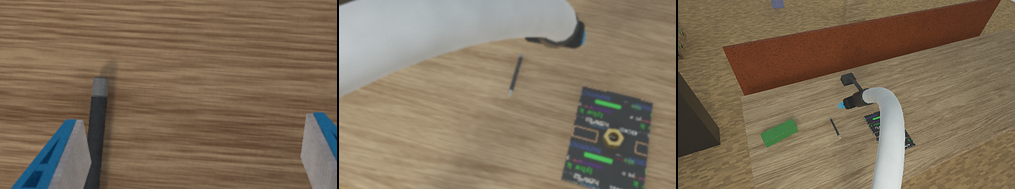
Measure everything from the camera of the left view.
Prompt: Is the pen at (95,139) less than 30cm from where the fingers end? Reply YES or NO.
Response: YES

